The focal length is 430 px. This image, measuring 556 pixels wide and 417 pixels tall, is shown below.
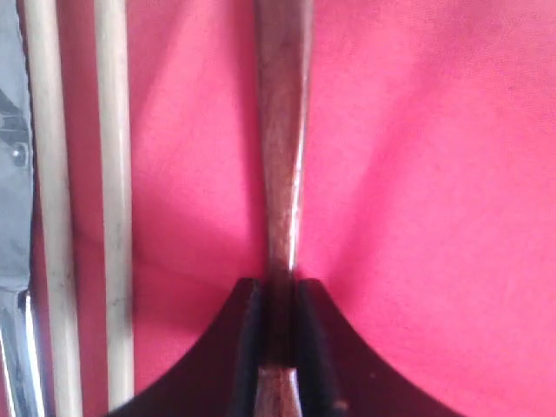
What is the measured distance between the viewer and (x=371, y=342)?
12.4 cm

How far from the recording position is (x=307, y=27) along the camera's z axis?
0.106 meters

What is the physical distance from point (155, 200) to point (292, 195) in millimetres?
38

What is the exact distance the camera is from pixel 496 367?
0.126 metres

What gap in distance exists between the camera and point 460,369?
0.126 m

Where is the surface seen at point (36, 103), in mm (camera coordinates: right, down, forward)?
(-62, -23, 112)

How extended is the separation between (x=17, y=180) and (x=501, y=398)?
0.497 feet

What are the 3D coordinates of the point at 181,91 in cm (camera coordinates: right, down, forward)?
(-2.5, -2.6, 11.3)

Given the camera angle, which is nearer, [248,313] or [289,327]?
[248,313]

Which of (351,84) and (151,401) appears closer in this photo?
(151,401)

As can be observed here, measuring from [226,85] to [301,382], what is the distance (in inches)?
3.02

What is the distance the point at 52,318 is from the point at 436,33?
0.129m

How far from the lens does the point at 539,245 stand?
4.71 inches

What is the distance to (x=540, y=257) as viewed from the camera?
120 millimetres

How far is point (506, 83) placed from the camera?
11.1 cm

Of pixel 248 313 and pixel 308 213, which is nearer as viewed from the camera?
pixel 248 313

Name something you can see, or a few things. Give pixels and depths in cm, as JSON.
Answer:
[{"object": "chopsticks", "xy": [114, 174], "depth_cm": 11.4}]

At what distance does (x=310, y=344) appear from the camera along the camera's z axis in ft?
0.294
